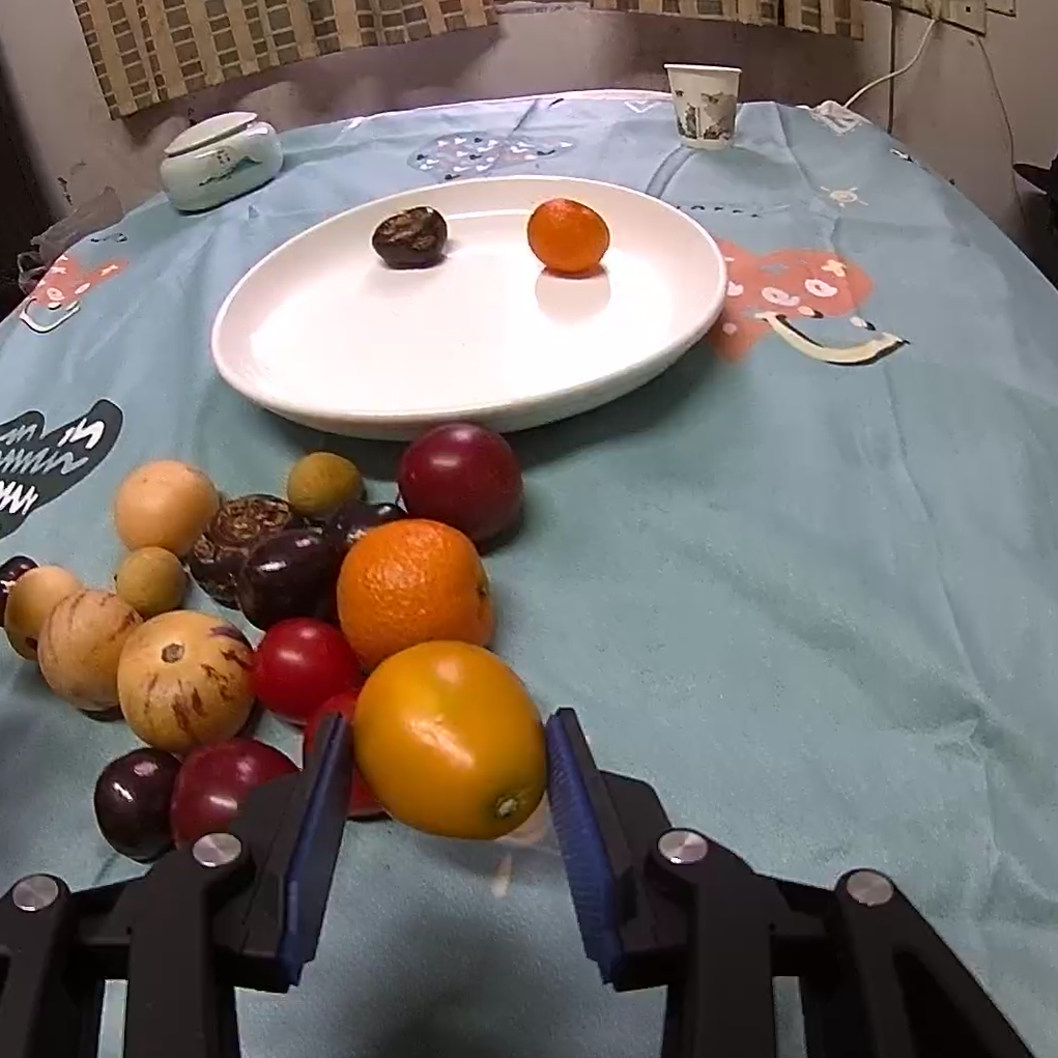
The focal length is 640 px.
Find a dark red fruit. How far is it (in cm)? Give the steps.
Pixel: (458, 472)
Edges: (404, 453), (521, 502)
Apparent span = √((521 − 404)² + (502 − 453)²) = 127 px
Physical span ≈ 4.1 cm
Depth = focal length × physical span / apparent span = 640 × 4.1 / 127 = 20.7 cm
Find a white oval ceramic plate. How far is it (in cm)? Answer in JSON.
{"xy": [325, 337], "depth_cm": 31.4}
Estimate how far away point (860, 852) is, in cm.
12.5
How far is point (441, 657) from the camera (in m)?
0.119
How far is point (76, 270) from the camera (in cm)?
51.5
